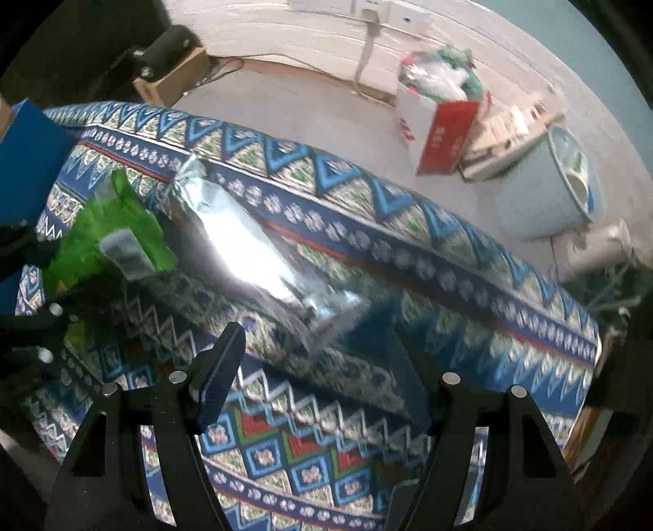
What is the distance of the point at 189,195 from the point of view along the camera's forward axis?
13.3cm

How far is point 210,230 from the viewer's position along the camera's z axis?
12.9 cm

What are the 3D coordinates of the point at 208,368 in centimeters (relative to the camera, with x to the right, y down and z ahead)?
(-3.7, 3.5, 7.5)

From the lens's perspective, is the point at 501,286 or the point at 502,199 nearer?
the point at 501,286

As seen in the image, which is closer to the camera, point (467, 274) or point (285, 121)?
point (467, 274)

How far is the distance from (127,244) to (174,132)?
10.1 centimetres

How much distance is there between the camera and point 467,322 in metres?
0.14

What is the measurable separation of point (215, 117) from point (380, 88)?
48.7 cm

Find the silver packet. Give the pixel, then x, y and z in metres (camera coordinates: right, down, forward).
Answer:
(253, 253), at (-0.033, -0.006, 0.129)

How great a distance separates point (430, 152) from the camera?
46.6 centimetres

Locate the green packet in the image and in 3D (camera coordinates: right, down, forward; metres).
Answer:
[114,228], at (-0.111, -0.020, 0.105)

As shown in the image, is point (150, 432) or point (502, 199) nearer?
point (150, 432)

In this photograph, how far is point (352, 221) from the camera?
0.14 metres

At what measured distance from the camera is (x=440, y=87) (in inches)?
13.62

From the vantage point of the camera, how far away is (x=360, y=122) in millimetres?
599

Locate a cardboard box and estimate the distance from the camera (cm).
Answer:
(175,78), 55.8 cm

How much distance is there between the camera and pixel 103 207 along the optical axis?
0.342 feet

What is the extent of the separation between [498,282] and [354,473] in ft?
0.55

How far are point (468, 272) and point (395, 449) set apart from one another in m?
0.13

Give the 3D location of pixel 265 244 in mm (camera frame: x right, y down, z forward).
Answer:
(-27, -10, 132)
